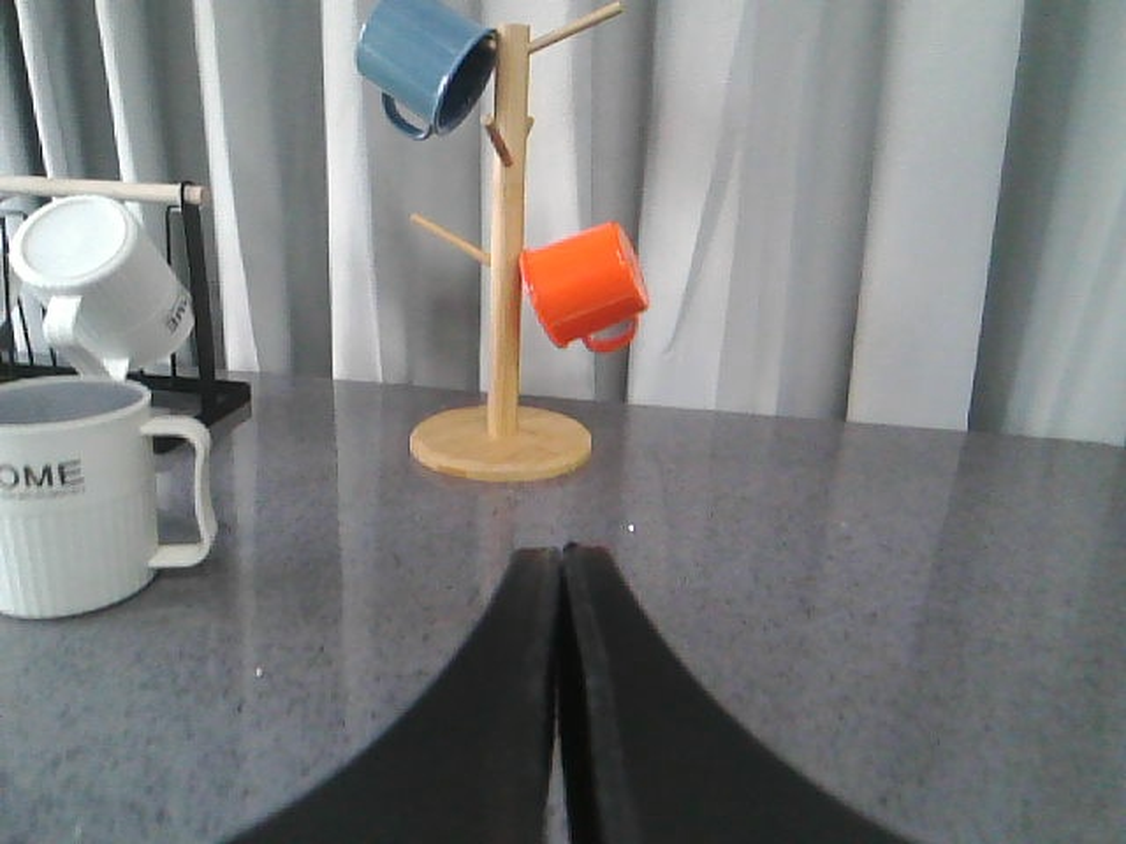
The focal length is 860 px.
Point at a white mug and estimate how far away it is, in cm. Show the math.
Location: (80, 545)
Edge pixels: (108, 380), (108, 603)
Size in the image = 603 − 380 = 223 px
Actual size ≈ 11.0 cm
Distance = focal length × actual size / size in the image = 860 × 11.0 / 223 = 42.4 cm
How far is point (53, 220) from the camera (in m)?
0.55
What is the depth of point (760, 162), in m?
0.66
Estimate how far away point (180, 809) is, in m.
0.30
